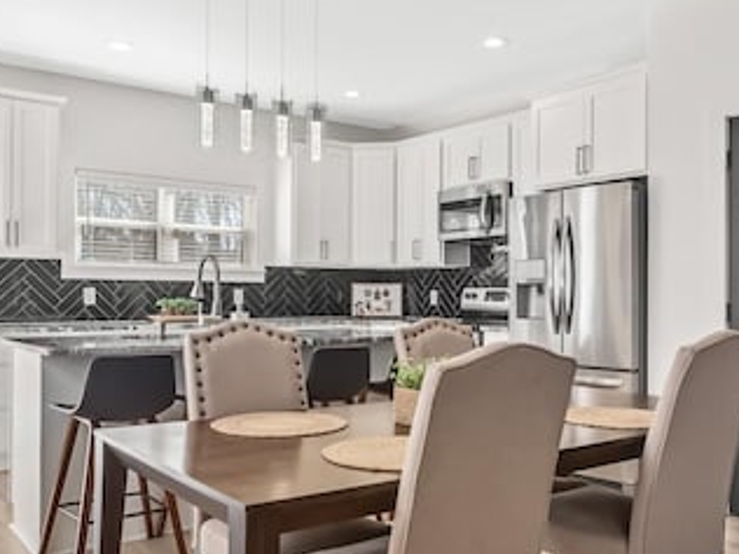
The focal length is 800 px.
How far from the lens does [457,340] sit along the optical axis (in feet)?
10.5

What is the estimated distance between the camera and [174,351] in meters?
3.39

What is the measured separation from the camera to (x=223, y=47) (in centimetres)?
485

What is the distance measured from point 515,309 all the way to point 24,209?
10.5 feet

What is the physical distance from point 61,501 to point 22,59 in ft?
10.2

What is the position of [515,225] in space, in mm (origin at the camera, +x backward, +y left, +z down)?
(-5018, -925, -322)

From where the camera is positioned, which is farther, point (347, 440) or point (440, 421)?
point (347, 440)

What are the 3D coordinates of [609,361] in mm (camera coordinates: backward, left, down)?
(-4160, -1264, 444)

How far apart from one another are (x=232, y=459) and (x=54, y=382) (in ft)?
6.18

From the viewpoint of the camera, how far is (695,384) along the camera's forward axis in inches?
79.4

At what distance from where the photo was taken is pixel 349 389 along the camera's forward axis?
3668 millimetres

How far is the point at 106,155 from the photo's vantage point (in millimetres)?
5753

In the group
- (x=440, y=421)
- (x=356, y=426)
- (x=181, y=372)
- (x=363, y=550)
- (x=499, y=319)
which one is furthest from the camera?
(x=499, y=319)

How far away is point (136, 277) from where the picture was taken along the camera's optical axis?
5884mm

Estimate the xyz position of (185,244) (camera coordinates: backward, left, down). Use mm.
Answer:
(-6168, 1396, -247)

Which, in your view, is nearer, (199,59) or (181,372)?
(181,372)

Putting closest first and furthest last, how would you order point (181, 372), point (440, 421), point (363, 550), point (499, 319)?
point (440, 421)
point (363, 550)
point (181, 372)
point (499, 319)

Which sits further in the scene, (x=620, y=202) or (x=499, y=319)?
(x=499, y=319)

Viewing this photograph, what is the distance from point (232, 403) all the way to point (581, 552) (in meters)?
1.18

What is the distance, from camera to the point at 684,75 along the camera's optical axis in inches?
156

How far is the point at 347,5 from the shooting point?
418cm

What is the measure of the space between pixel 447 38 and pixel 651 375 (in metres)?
2.26

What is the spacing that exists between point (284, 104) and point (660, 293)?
2093 millimetres
